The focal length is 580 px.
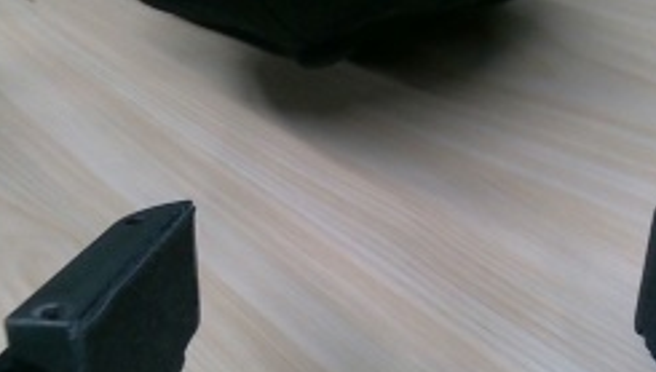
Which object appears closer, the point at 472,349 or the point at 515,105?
the point at 472,349

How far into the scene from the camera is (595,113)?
188mm

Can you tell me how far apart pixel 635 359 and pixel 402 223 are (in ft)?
0.234

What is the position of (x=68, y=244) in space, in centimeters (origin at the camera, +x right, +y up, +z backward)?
(-8.6, -2.0, -19.9)

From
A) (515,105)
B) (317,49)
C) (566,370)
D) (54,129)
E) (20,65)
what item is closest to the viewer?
(566,370)

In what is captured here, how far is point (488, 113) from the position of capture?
199 millimetres

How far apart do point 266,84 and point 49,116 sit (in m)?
0.097

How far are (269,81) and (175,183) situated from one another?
0.059 meters

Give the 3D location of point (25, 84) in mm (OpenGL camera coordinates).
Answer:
(-142, 48, -281)

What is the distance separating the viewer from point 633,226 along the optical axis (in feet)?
0.512

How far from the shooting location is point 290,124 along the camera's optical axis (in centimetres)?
21.6

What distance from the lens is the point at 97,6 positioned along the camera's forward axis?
32.2cm

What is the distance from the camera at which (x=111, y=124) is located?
24.2 cm

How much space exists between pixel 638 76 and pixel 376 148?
9.4 cm

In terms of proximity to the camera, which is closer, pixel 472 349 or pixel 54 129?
pixel 472 349

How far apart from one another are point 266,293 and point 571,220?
3.51 inches

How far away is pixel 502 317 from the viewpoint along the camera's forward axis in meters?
0.146

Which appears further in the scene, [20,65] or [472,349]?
[20,65]

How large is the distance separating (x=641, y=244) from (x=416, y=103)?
91mm

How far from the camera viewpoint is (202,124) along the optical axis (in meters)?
0.229

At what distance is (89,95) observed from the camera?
26.1cm

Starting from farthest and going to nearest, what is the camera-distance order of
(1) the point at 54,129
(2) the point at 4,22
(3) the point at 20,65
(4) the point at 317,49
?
1. (2) the point at 4,22
2. (3) the point at 20,65
3. (1) the point at 54,129
4. (4) the point at 317,49

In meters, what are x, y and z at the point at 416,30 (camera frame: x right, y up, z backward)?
(0.037, 0.065, -0.243)
